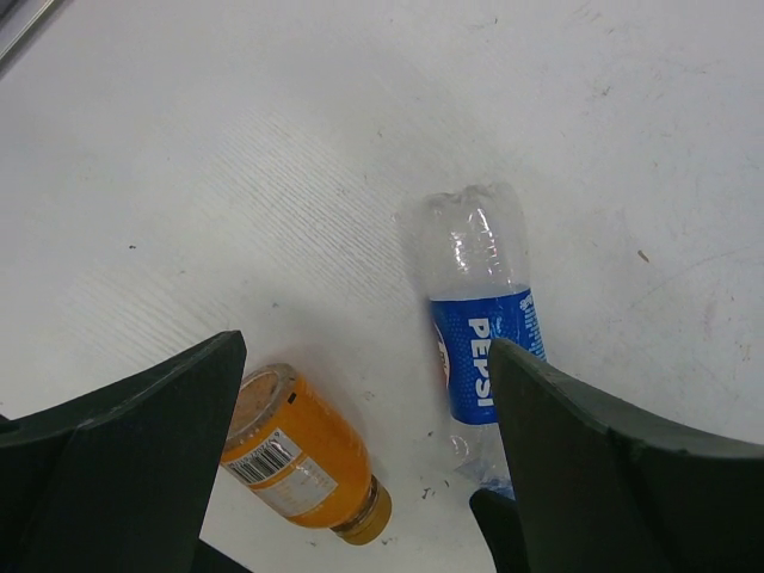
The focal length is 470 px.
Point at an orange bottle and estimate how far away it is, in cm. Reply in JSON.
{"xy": [300, 458], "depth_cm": 23.9}
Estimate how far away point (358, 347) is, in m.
0.312
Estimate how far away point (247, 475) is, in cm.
23.6
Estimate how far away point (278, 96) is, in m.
0.292
